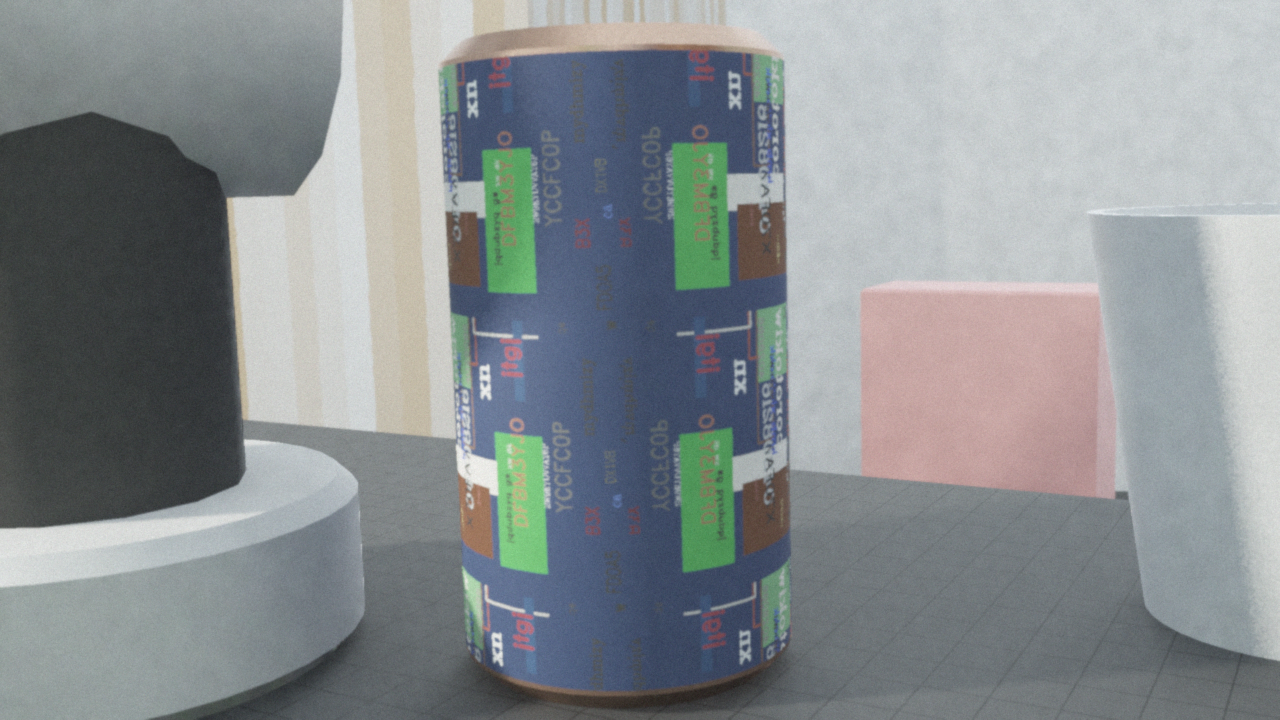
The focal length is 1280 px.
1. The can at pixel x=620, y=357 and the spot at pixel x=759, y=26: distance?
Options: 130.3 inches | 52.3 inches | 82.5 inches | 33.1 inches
130.3 inches
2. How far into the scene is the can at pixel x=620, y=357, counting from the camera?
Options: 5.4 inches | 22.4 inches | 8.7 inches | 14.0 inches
8.7 inches
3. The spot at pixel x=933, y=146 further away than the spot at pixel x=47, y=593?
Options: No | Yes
Yes
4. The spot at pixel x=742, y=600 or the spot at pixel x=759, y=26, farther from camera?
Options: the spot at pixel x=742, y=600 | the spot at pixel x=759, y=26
the spot at pixel x=759, y=26
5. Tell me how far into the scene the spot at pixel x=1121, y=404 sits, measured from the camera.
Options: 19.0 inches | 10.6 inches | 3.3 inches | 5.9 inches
10.6 inches
